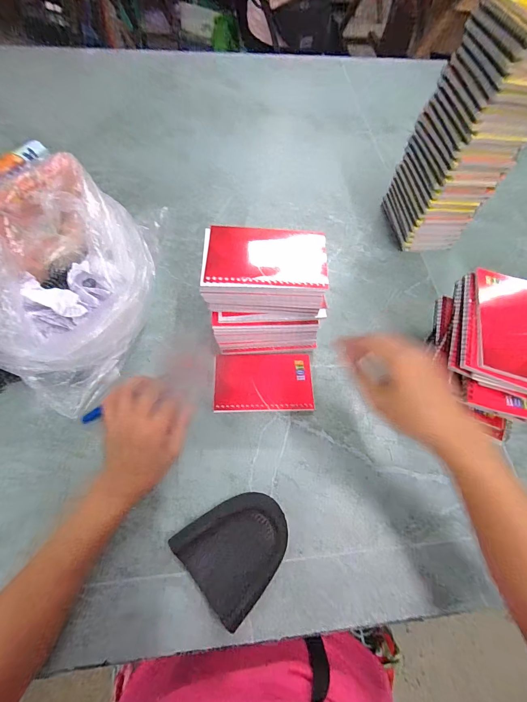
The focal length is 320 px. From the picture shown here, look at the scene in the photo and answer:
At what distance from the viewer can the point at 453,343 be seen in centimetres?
33.9

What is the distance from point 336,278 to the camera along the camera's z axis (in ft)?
1.737

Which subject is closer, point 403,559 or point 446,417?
point 446,417

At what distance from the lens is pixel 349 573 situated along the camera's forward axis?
0.345 m

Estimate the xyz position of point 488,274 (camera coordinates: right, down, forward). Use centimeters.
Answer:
(25.6, -8.7, 36.4)

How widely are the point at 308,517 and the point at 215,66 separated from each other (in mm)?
1050

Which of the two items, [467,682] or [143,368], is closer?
[143,368]

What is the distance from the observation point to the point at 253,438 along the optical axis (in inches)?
15.82

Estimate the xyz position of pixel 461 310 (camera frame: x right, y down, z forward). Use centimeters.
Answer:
(21.8, -4.4, 35.3)

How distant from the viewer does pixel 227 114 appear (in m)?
0.763

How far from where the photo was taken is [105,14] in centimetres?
131.7

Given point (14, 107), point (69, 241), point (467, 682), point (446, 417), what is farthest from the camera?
point (467, 682)

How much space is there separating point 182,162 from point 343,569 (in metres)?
0.750

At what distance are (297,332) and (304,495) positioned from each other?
0.646ft

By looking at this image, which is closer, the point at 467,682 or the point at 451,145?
the point at 451,145

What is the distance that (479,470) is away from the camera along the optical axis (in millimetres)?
251

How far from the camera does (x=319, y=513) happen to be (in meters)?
0.369

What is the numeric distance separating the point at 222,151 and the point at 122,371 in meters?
0.539

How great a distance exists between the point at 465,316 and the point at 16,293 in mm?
511

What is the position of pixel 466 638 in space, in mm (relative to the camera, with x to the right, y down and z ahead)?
(604, 858, 956)

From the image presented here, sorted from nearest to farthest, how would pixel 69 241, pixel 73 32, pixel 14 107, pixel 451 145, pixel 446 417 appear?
pixel 446 417
pixel 451 145
pixel 69 241
pixel 14 107
pixel 73 32

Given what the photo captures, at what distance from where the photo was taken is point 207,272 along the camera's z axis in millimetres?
339

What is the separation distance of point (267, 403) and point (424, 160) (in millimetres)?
439
